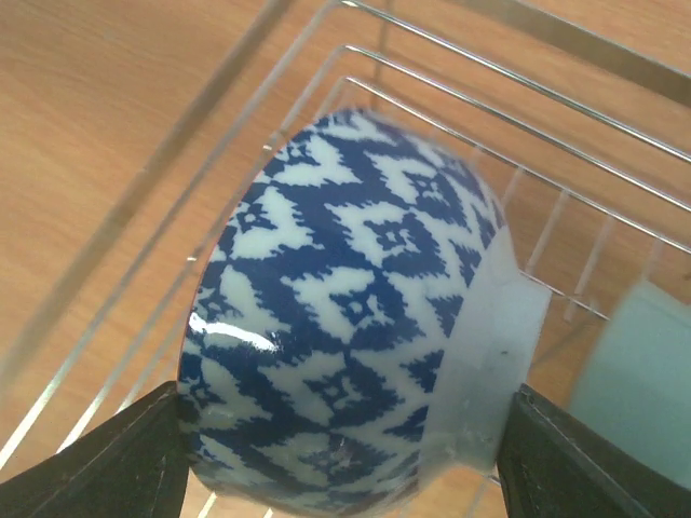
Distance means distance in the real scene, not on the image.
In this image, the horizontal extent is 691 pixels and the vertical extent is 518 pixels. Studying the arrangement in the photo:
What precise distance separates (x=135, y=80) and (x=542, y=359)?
0.35 metres

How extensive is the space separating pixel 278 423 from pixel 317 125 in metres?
0.06

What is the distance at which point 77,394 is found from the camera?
26.6 centimetres

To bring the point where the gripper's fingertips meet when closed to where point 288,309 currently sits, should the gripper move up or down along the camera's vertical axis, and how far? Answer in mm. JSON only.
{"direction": "up", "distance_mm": 25}

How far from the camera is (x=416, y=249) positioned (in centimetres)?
7.8

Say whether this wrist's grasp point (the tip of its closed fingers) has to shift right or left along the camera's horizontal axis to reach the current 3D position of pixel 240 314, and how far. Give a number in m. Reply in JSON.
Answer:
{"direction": "left", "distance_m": 0.019}

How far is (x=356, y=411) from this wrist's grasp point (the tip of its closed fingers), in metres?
0.02

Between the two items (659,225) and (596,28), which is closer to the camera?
(659,225)

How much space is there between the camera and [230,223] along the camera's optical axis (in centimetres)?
7.9

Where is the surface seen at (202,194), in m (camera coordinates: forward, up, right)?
(0.294, 0.042, -0.097)

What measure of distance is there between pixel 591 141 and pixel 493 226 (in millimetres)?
256

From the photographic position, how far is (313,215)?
78mm

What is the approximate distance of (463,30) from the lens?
1.043ft

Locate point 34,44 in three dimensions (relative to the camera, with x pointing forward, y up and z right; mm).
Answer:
(329, 165, -241)

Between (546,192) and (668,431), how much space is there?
18.5 cm

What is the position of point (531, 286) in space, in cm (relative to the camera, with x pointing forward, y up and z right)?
(9.3, -0.7, 4.2)

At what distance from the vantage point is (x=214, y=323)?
7.6 centimetres

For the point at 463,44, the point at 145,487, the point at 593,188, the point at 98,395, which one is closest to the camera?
the point at 145,487

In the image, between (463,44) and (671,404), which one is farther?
(463,44)

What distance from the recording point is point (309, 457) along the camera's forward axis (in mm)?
61

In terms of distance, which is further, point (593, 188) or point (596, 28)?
point (596, 28)

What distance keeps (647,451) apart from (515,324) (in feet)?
0.30

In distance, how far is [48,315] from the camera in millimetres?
278

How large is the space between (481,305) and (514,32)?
0.31 metres

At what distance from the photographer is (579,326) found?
0.26 metres

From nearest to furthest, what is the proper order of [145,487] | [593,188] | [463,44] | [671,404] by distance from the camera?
[145,487]
[671,404]
[593,188]
[463,44]

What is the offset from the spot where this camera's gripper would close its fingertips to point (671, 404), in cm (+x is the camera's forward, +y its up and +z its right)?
(4.1, -1.4, 10.6)
